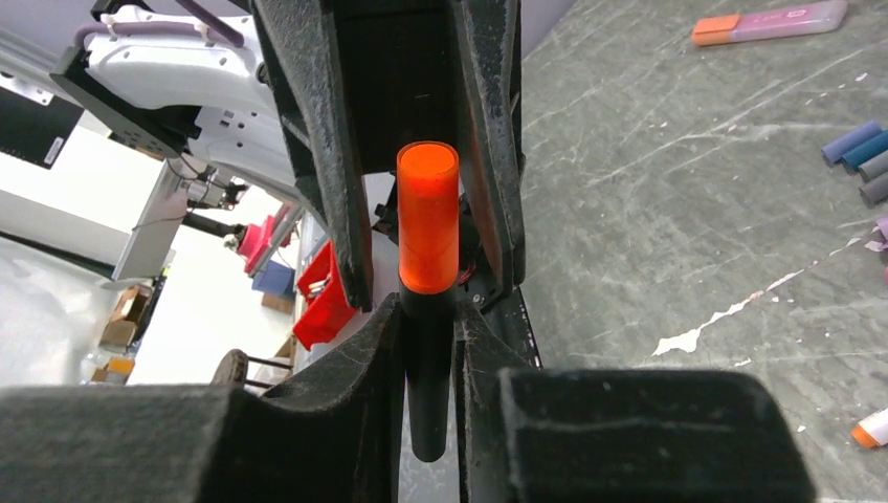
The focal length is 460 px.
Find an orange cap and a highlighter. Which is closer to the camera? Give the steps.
Orange cap: pixel (426, 157), depth ≈ 10.8 cm
Highlighter: pixel (710, 36), depth ≈ 41.4 cm
Depths: 10.8 < 41.4
Closer: orange cap
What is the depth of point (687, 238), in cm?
36.7
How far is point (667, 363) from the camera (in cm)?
34.1
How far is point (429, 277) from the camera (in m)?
0.117
